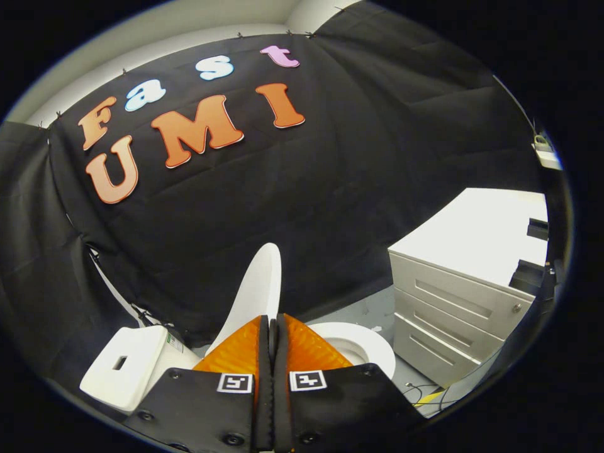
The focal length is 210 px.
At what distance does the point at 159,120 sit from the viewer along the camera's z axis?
675mm

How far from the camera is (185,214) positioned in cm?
82.0

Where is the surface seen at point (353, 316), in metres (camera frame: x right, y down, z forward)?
(0.336, 0.624, 1.139)

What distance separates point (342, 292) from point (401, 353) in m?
0.591

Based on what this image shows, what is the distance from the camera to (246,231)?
921mm

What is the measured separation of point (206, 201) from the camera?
2.741 ft

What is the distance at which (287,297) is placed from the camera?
1080 millimetres

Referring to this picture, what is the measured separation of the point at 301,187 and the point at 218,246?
0.506 metres

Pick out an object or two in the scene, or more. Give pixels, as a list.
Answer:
- white toilet lid (258, 286)
- white tank (127, 370)
- white drawer cabinet (450, 301)

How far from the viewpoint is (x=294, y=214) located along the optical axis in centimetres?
97.1

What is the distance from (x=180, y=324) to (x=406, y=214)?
161.4 centimetres

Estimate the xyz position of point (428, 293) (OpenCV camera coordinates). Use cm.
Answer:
(31.7, 17.9, 41.2)

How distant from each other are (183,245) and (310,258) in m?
0.639

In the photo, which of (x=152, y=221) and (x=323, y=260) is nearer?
(x=152, y=221)

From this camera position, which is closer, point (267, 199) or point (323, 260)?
point (267, 199)

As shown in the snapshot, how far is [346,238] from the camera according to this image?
3.555 ft

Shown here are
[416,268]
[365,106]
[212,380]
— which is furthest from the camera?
[365,106]

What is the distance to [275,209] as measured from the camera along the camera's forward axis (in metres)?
0.937
